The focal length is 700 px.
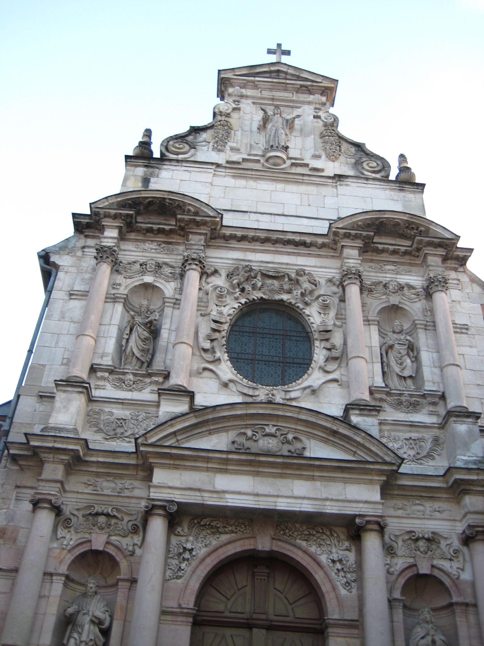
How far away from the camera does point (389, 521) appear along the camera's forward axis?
33.8 feet

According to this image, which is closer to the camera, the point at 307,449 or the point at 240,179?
the point at 307,449

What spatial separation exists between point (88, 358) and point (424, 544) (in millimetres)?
5960

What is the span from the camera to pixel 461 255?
13.7m

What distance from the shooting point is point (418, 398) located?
11.6m

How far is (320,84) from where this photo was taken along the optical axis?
54.1 ft

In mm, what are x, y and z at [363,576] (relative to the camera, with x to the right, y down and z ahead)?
(1656, 3464, 9555)

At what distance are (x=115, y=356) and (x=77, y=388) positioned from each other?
1308 millimetres

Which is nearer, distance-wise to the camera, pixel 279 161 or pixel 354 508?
pixel 354 508

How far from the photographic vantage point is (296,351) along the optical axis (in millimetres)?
12617

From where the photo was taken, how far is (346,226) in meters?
13.5

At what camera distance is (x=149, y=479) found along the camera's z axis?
10.4m

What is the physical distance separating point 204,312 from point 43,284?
3.56 m

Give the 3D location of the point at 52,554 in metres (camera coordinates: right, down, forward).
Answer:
(-2.65, 3.23, 9.75)

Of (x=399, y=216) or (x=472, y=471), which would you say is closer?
(x=472, y=471)

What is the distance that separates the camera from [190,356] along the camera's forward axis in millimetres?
11711

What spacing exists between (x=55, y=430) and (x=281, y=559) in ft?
12.6

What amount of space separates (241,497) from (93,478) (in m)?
2.28

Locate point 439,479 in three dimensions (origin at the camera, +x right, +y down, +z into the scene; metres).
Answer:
(2.98, 2.35, 10.52)

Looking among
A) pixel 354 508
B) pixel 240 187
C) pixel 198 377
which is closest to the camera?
pixel 354 508

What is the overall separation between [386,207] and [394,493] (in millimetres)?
6408

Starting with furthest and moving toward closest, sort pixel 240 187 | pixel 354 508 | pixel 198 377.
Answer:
pixel 240 187 > pixel 198 377 > pixel 354 508

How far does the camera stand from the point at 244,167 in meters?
14.9
